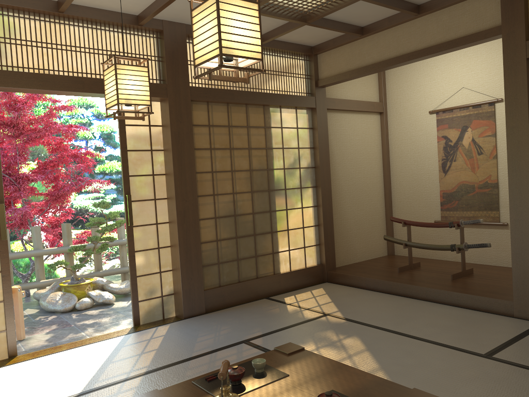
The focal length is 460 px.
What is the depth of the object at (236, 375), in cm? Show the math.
Edges: (236, 365), (236, 384)
Real size: about 9.8 cm
Size in pixels = 384 - 365 = 19 px
Distance = focal length * real size / size in pixels = 460 * 9.8 / 19 = 237.3 cm
